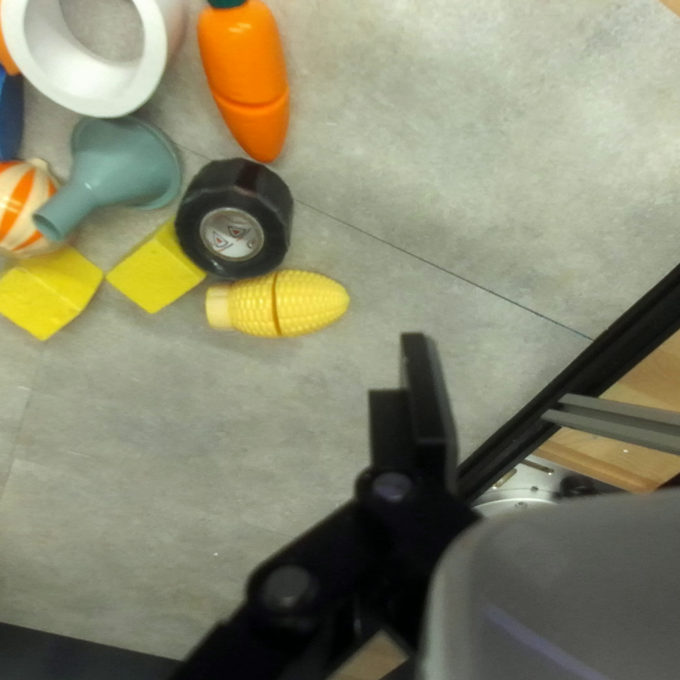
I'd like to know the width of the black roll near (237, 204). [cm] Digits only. 5.4
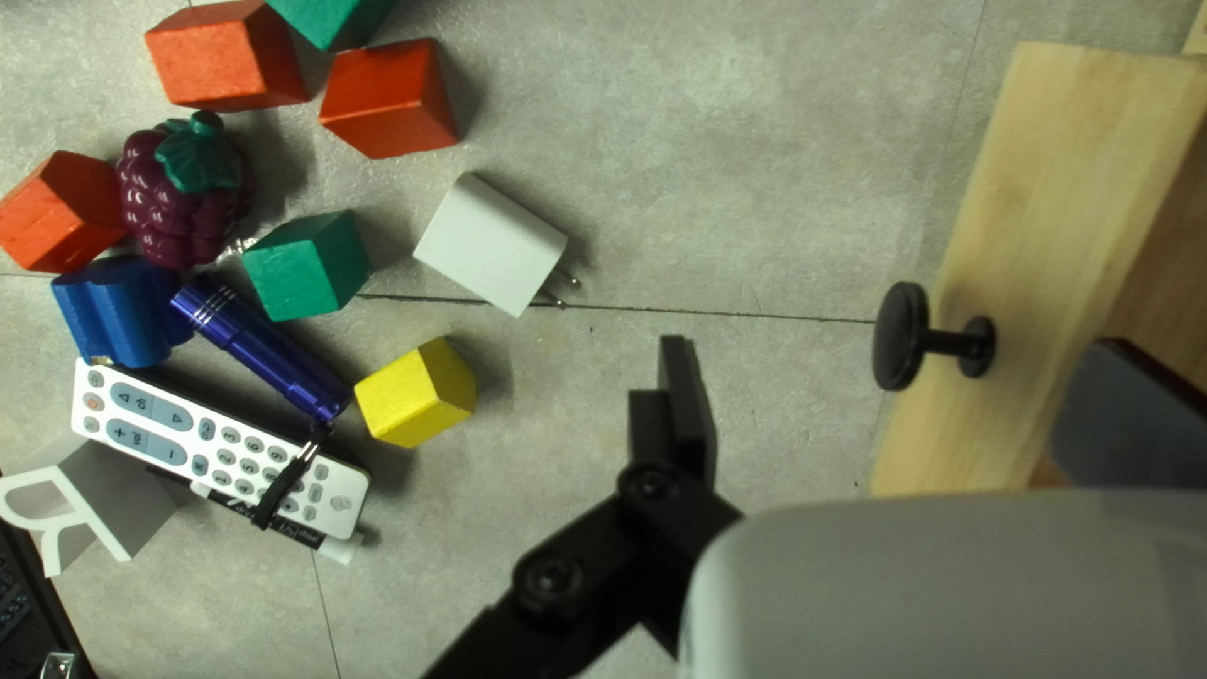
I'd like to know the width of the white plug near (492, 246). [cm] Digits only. 5.2
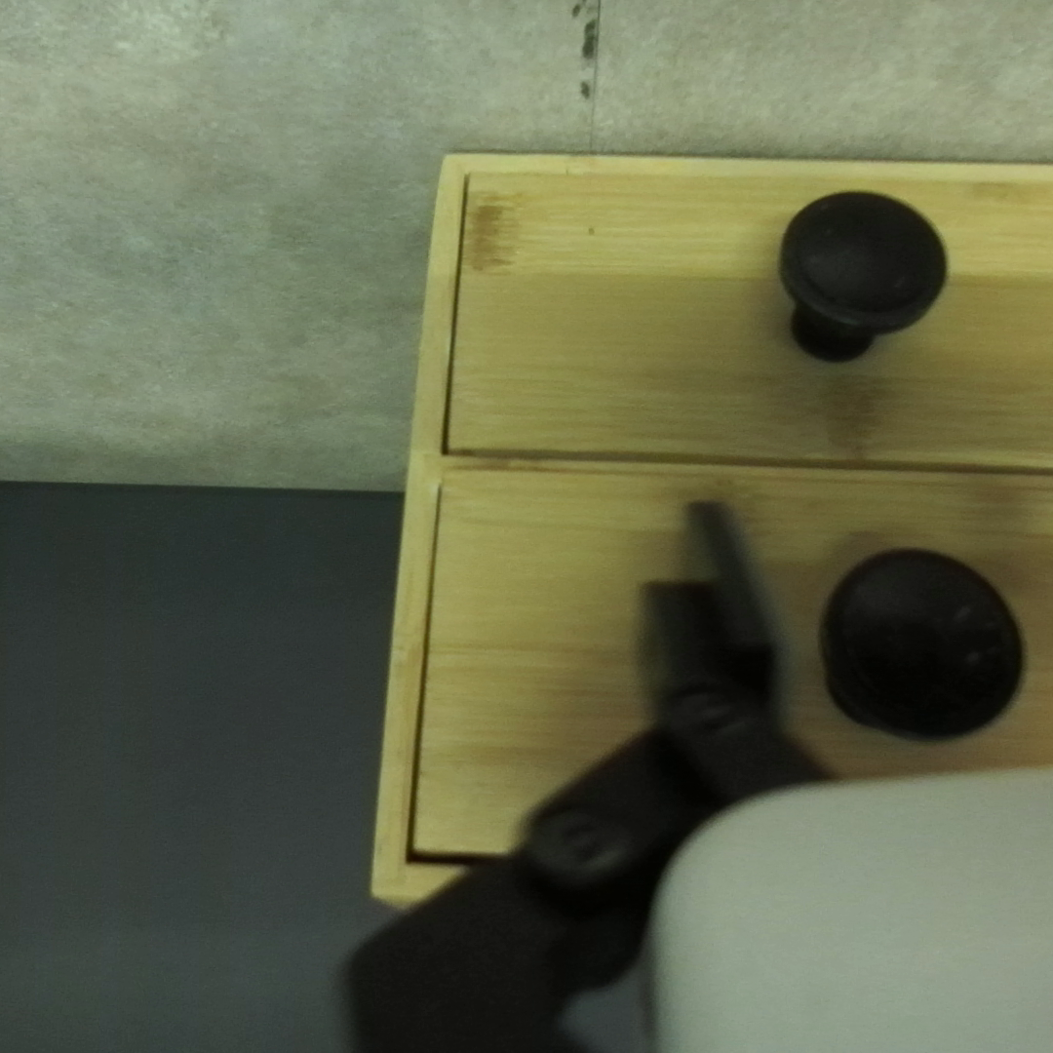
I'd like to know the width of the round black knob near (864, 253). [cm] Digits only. 3.0
